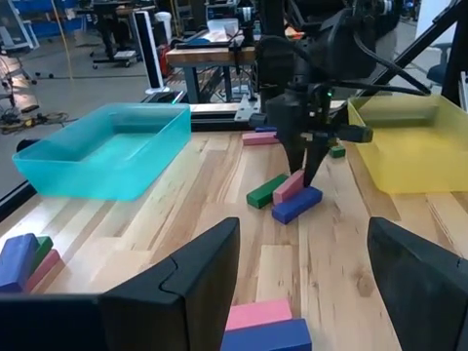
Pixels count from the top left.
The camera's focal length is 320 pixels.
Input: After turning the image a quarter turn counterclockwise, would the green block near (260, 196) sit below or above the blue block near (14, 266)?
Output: Above
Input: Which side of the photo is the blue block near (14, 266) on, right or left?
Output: Left
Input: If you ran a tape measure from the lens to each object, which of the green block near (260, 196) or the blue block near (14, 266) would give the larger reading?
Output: The green block
